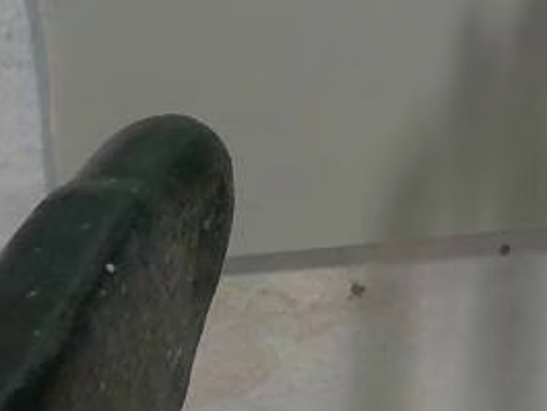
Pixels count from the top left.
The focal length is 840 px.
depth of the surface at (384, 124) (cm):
26
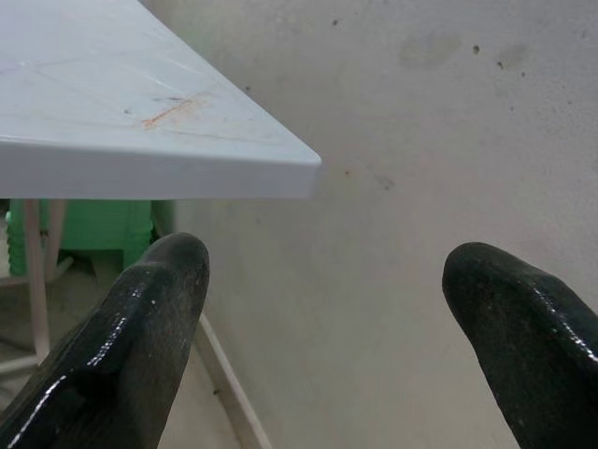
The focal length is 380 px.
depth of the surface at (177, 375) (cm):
8
